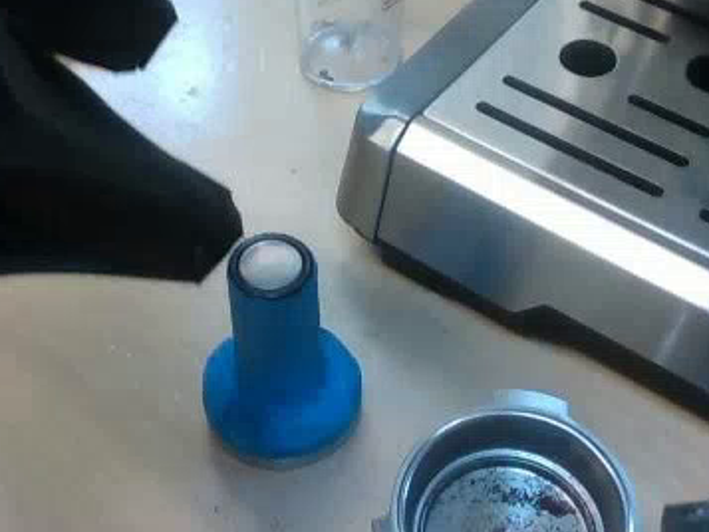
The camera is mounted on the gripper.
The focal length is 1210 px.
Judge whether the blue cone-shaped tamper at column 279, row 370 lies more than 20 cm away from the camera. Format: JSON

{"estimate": true}

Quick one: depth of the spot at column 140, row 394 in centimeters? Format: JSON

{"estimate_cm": 39.3}

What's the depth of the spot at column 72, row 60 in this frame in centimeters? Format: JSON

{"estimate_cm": 31.4}

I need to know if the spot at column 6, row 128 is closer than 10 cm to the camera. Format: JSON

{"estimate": false}

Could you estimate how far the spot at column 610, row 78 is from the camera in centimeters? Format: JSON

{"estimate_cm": 40.6}

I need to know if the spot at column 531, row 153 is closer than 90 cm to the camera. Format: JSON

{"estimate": true}

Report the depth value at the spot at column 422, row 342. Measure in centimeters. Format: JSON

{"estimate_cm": 40.8}

